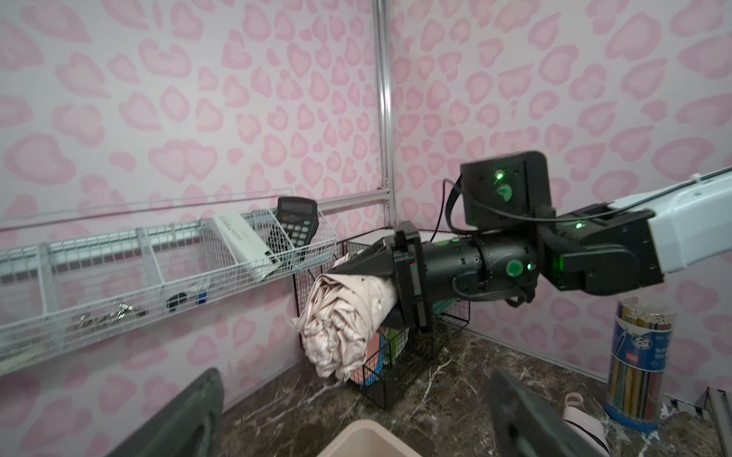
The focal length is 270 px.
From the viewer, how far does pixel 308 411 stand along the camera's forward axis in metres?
0.552

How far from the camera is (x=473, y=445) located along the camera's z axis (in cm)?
47.1

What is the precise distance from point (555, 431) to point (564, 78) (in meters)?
0.772

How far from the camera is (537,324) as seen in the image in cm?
74.9

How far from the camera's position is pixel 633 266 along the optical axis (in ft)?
0.687

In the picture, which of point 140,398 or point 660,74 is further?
point 660,74

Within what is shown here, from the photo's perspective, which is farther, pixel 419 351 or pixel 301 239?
pixel 419 351

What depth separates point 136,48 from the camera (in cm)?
44.9

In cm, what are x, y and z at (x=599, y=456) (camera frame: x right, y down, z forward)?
(5.3, 4.9, 6.5)

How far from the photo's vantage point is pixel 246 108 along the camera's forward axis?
1.950ft

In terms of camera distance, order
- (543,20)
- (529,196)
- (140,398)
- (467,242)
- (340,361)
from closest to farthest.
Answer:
(340,361)
(529,196)
(467,242)
(140,398)
(543,20)

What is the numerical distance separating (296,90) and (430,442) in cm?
77.2

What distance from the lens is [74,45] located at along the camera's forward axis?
1.291 ft

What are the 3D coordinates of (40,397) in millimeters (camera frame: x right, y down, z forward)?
(-489, 238, 381)

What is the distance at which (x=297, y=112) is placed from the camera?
69.3 centimetres

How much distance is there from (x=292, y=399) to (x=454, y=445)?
13.12 inches

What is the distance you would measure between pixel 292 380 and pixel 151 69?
66.5cm

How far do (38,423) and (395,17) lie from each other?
1183 millimetres

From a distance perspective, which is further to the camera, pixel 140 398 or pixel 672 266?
pixel 140 398

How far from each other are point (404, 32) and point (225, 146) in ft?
2.156

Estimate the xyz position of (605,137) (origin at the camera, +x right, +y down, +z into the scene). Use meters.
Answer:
(0.509, -0.181, 0.603)

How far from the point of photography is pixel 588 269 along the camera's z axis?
8.59 inches

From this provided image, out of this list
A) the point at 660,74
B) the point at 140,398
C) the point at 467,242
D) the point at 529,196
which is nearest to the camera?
the point at 529,196
